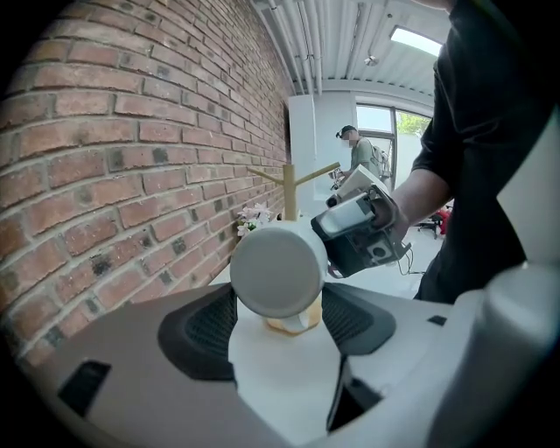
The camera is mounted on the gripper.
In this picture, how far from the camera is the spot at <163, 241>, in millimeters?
257 mm

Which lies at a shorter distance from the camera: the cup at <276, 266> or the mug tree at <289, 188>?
the cup

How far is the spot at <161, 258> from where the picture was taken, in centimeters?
25.0 cm

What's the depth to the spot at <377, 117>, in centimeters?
204.0 cm

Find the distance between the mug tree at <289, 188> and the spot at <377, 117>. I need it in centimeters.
355.1 cm

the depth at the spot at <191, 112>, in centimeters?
27.6 cm

